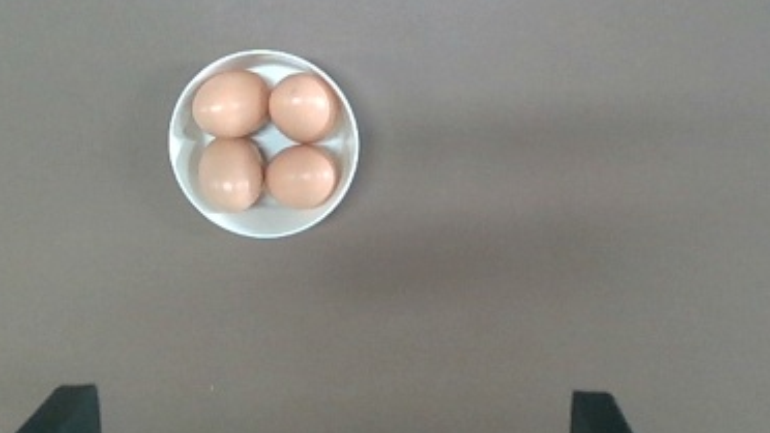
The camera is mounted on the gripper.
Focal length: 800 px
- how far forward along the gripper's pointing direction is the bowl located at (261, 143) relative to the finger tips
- Approx. 37.1 centimetres.
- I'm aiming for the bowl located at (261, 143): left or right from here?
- Left.
